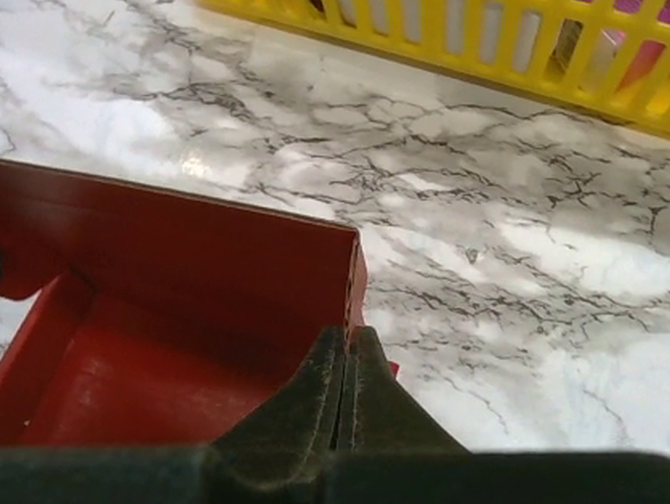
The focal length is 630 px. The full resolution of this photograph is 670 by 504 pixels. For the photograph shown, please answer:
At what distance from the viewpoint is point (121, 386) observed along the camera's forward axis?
0.780ft

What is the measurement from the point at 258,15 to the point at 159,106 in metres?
0.06

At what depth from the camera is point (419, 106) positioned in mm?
280

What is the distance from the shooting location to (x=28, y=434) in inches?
9.20

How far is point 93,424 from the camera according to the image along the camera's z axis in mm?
236

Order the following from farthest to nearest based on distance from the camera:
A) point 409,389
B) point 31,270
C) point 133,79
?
point 133,79, point 409,389, point 31,270

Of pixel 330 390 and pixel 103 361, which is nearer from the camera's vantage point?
pixel 330 390

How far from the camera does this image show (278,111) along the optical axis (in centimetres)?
28.5

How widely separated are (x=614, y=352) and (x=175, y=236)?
0.542ft

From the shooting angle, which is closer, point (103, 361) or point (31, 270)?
point (31, 270)

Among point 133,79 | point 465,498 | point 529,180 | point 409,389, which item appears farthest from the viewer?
point 133,79

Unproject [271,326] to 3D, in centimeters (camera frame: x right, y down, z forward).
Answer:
(-2.1, 2.5, 21.5)

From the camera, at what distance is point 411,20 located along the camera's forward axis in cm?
25.3

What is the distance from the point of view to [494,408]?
227 mm

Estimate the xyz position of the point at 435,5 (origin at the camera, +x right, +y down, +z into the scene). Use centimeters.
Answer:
(3.8, -9.3, 23.7)

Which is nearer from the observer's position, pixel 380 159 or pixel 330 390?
pixel 330 390

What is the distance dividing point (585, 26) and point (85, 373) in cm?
22.1

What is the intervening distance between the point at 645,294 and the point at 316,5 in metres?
0.18

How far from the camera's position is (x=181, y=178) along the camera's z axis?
0.907ft

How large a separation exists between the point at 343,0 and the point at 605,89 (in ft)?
0.37

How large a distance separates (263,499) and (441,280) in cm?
21.1

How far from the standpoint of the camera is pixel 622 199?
25.4 cm

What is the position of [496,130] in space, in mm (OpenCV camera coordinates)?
(70, -53, 272)
